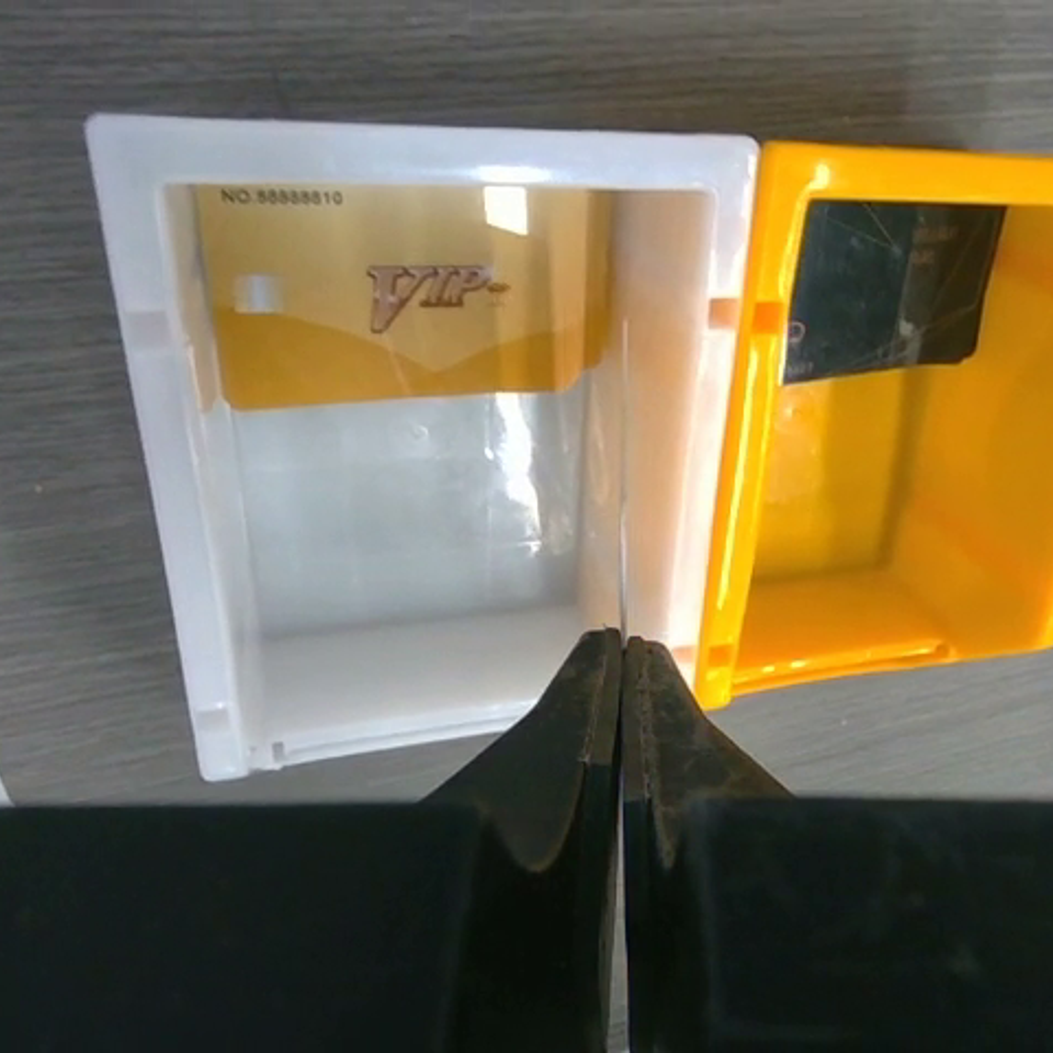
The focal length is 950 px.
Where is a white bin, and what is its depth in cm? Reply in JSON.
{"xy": [437, 472], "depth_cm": 28.2}
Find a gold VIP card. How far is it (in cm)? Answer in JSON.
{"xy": [391, 290], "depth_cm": 22.1}
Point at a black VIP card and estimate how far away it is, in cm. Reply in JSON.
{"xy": [896, 262], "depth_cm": 26.6}
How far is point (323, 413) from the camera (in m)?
0.263
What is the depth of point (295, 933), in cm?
3.1
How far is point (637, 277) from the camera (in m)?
0.229
